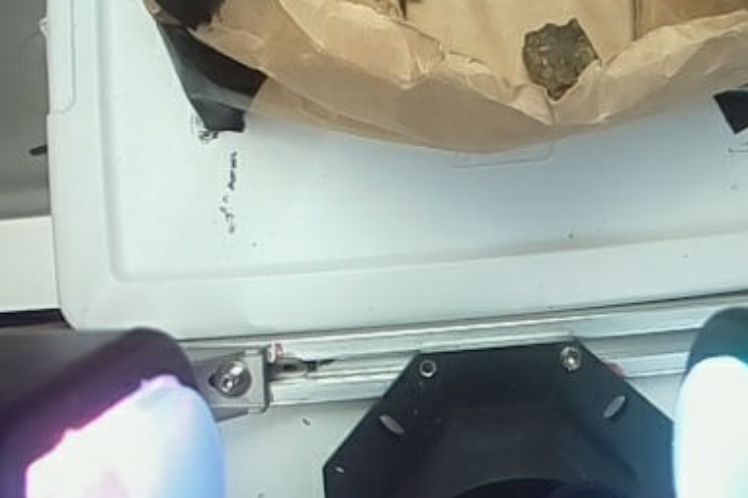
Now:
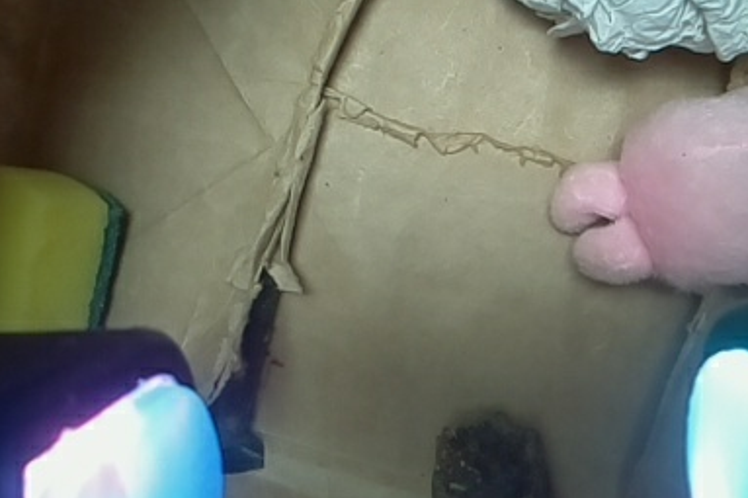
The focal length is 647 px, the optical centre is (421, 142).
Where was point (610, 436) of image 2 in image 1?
[618, 23]
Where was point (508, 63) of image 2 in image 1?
out of view
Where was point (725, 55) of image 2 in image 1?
out of view
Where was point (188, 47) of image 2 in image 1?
out of view
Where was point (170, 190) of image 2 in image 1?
out of view
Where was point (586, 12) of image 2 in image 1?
out of view
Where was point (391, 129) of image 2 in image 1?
out of view
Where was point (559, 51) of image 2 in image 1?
out of view
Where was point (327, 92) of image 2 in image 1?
out of view
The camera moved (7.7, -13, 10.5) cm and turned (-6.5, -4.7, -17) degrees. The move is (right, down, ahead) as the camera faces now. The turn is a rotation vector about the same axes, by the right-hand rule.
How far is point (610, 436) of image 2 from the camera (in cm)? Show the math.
Match in image 1: (618, 23)
Lens distortion: small
With the camera's turn undone = (618, 23) rotated by (6.5, 4.7, 17) degrees = (721, 16)
Shift in y = 16 - 436 = -420 px
Pixels from centre = 16 - 142 = -126 px
Depth = (focal length * move down - pixels from centre * move ahead) / shift = (647 * (-13) - (-126) * 10.5) / (-420) = (-8411 - (-1323)) / (-420) = -7088 / (-420) = 16.9 cm
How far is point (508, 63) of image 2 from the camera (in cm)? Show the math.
Match in image 1: out of view, so can't triangulate
Depth by eye ~ 17.0 cm
